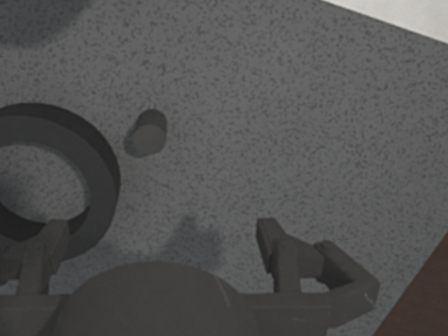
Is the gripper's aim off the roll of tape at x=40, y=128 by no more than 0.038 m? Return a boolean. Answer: false
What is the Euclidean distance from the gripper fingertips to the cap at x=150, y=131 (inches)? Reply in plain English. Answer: The cap at x=150, y=131 sits 2.8 in from the gripper's fingertips.
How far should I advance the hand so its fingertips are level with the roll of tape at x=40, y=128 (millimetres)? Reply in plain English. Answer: In the pointing direction, the distance still to close between the jaws and the roll of tape at x=40, y=128 is 73 mm.
